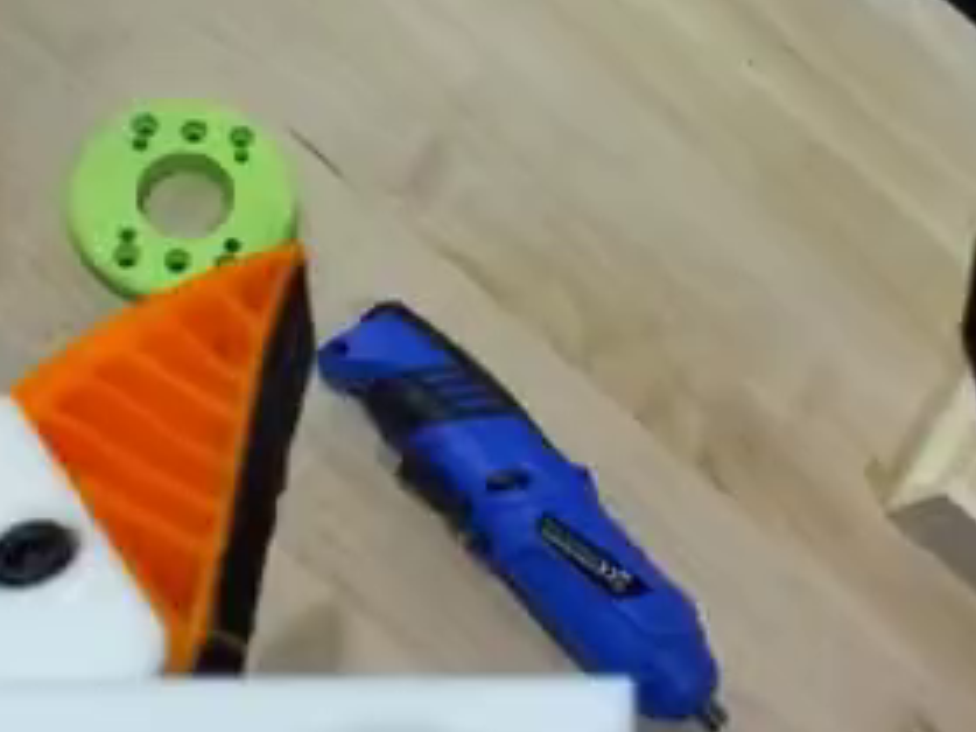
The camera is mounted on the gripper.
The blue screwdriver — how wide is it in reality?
5.4cm.
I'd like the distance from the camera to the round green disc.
53.9cm.
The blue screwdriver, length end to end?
21.8cm.
